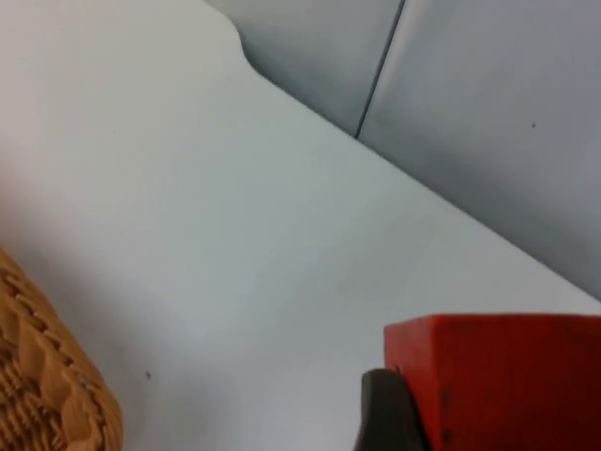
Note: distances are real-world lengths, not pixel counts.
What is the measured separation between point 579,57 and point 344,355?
0.221 meters

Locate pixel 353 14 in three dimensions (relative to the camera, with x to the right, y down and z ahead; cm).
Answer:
(3.6, -14.3, 41.6)

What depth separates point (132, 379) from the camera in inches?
14.38

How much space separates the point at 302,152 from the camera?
45.5 cm

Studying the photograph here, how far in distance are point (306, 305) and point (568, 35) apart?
0.220 m

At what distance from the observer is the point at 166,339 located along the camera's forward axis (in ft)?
1.242

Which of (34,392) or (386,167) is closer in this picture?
(34,392)

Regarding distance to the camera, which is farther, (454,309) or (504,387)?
(454,309)

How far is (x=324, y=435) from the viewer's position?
0.364 m

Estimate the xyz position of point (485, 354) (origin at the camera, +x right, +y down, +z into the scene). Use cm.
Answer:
(2.9, 2.0, 9.3)

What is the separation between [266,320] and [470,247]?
158mm

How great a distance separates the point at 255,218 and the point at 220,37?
16.7 centimetres

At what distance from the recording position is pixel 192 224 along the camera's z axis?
0.418m

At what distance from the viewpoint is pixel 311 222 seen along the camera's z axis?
1.409 ft

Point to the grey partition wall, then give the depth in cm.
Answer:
(460, 103), 41.5 cm

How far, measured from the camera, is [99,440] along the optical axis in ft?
0.930

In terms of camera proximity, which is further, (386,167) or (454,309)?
(386,167)

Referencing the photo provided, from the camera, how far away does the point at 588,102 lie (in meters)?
0.353

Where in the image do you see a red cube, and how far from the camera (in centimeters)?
(509, 390), 9.1 centimeters
